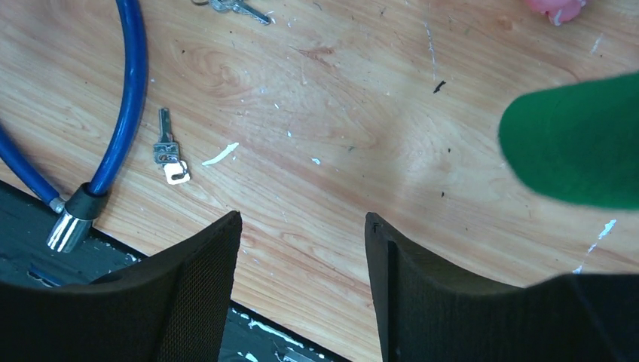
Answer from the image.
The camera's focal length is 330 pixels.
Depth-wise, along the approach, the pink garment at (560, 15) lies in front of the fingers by 0.101 m.
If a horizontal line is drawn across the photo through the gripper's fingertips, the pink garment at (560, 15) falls above it.
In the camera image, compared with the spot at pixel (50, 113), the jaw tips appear lower.
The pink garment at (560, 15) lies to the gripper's right.
